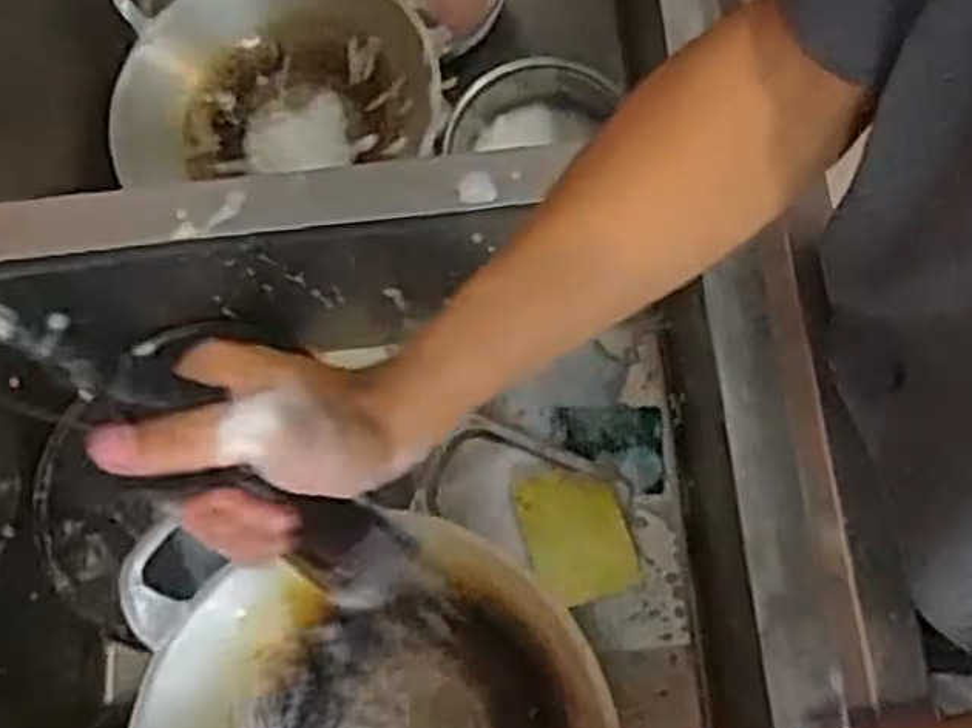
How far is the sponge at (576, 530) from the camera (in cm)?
82.9
